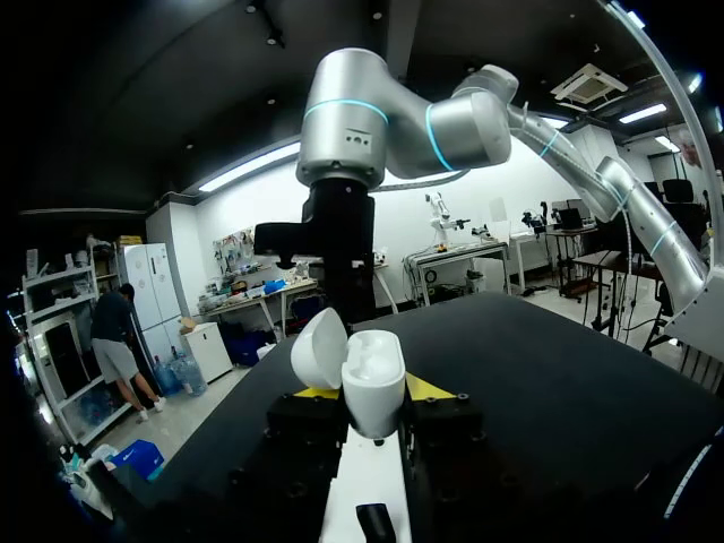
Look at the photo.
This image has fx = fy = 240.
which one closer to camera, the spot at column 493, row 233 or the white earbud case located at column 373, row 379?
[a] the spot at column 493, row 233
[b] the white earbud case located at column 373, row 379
b
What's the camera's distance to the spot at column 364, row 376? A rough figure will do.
0.1 m.
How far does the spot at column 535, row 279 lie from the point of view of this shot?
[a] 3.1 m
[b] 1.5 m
a
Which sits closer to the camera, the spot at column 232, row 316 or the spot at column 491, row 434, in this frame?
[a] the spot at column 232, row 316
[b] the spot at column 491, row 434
b
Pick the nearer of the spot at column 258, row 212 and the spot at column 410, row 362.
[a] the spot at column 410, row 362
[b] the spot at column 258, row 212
a
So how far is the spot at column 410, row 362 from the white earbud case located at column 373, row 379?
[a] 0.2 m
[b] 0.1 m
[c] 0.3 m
c
